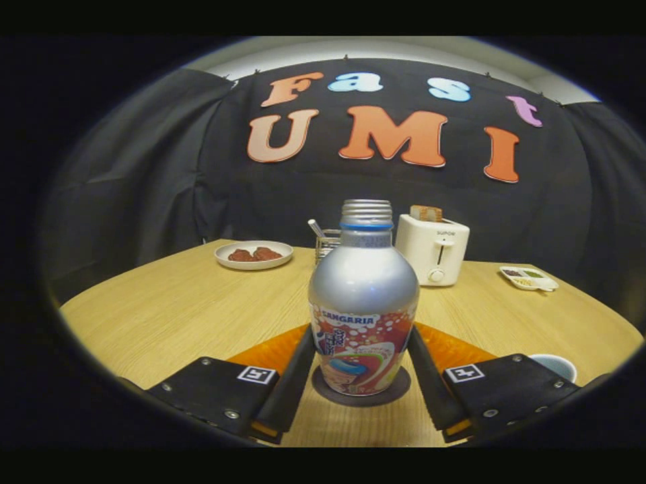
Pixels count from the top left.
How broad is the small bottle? My estimate is 0.057 m.
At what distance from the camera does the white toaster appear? 0.376 m, roughly.
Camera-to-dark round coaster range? It's roughly 0.152 m from the lens.
